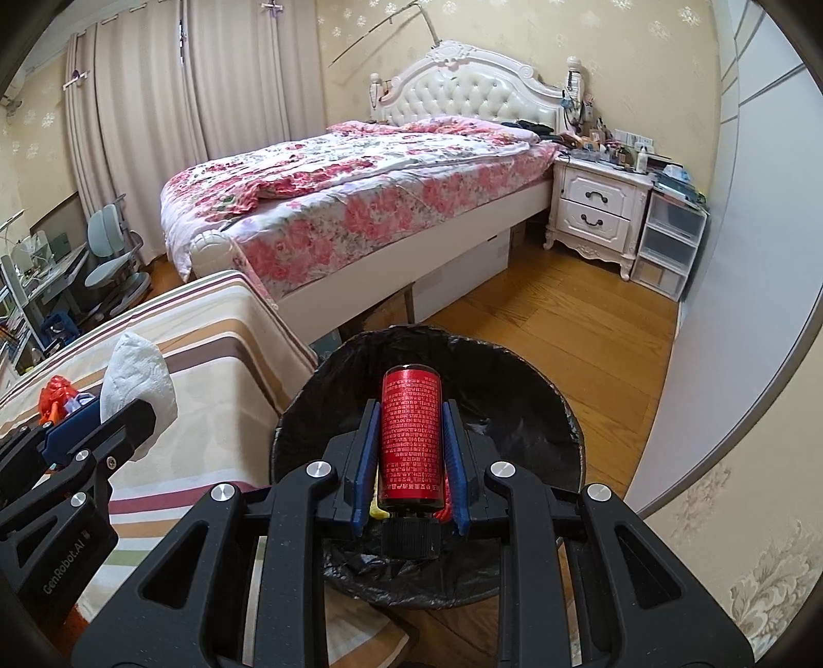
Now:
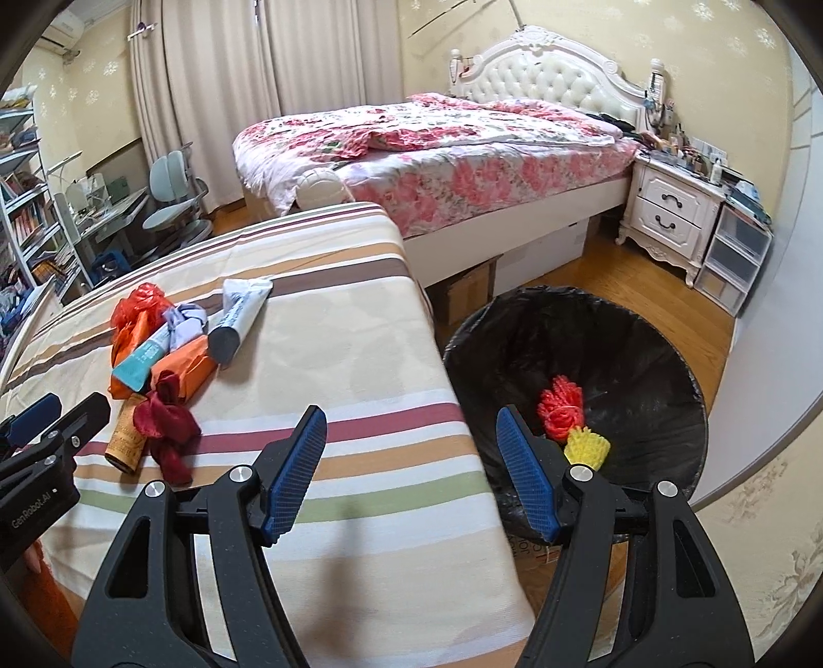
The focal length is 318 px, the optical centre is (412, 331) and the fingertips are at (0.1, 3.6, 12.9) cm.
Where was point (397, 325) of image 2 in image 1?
[212, 408]
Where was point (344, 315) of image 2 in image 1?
[179, 400]
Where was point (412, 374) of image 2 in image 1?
[211, 455]
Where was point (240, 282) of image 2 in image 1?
[112, 375]
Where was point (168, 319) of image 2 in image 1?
[68, 409]
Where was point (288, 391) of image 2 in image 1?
[140, 468]
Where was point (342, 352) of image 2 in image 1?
[172, 434]
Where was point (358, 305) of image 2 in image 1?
[189, 390]
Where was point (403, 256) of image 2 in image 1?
[243, 330]
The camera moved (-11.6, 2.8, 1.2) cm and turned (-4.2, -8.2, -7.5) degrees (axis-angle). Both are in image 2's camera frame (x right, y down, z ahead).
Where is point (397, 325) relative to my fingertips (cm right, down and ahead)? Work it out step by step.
In image 1: (212, 408)
Lens distortion: too large to triangulate
Depth ≈ 21.1 cm
Right of the camera = (x − centre x) × depth / focal length = (397 − 412) × 21.1 / 318 = -1.0 cm
Down from the camera = (y − centre y) × depth / focal length = (325 − 331) × 21.1 / 318 = -0.4 cm
Offset = (right, down, depth) − fingertips = (-1.0, -0.4, 21.1) − (0.1, 3.6, 12.9) = (-1.1, -4.0, 8.2) cm
If I closed now, would that point be between the fingertips? no
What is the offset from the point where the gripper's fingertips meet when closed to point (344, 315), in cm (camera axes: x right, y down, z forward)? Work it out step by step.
In image 1: (179, 400)
Lens distortion: too large to triangulate
Depth ≈ 21.9 cm
Right of the camera = (x − centre x) × depth / focal length = (344 − 412) × 21.9 / 318 = -4.7 cm
Down from the camera = (y − centre y) × depth / focal length = (315 − 331) × 21.9 / 318 = -1.1 cm
Offset = (right, down, depth) − fingertips = (-4.7, -1.1, 21.9) − (0.1, 3.6, 12.9) = (-4.8, -4.7, 9.0) cm
If I closed now, would that point be between the fingertips? no
